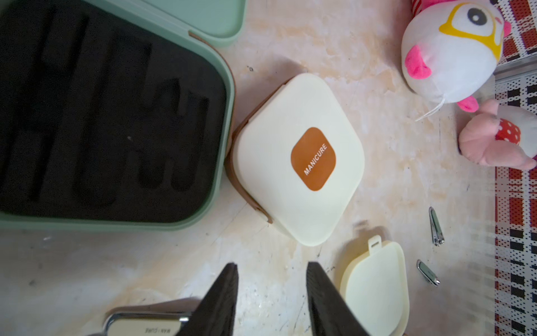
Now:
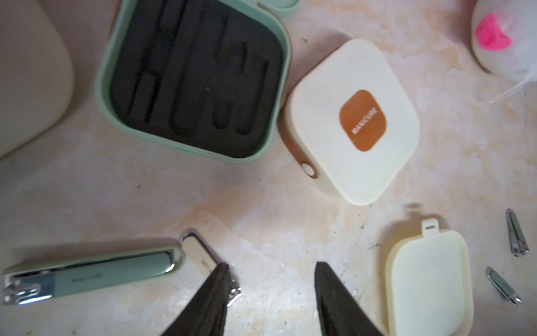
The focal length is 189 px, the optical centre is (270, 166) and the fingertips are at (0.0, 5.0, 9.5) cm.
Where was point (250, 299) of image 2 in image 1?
out of view
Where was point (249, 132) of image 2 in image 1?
[190, 186]
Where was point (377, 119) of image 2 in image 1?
[327, 156]
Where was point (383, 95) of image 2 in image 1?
[330, 130]
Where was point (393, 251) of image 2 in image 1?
[346, 273]
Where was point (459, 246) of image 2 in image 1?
[397, 254]
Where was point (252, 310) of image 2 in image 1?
out of view
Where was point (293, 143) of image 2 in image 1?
[244, 191]
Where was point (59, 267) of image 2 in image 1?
out of view
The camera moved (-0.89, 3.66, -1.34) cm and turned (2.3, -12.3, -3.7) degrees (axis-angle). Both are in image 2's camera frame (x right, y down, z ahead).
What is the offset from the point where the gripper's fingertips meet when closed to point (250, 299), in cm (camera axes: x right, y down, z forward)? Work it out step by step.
Match in image 1: out of view, so can't triangulate
Depth by eye ≈ 14.1 cm
Right of the camera ≈ -1.5 cm
Down from the camera ≈ 9.3 cm
Offset = (right, down, depth) - fingertips = (-1.5, 9.3, 14.1) - (0.0, 5.0, 9.5) = (-1.5, 4.3, 4.6) cm
Between the fingers? no
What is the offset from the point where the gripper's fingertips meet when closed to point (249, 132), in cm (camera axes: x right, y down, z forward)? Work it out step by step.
Match in image 1: (190, 186)
Lens distortion: small
With the camera's turn undone = (190, 186) rotated by (-2.3, 12.3, 3.7) degrees = (233, 189)
Parallax in y = 189 - 132 = 57 px
Pixels from centre = 189 - 166 = 23 px
Depth = (focal length * move down - pixels from centre * move ahead) / parallax = (189 * 3.66 - 23 * (-1.34)) / 57 = (691.74 - (-30.82)) / 57 = 722.56 / 57 = 12.7 cm
Right of the camera ≈ -1.4 cm
Down from the camera ≈ -2.1 cm
Offset = (right, down, depth) - fingertips = (-1.4, -2.1, 12.7) - (0.0, 5.0, 9.5) = (-1.4, -7.1, 3.2) cm
Between the fingers? no
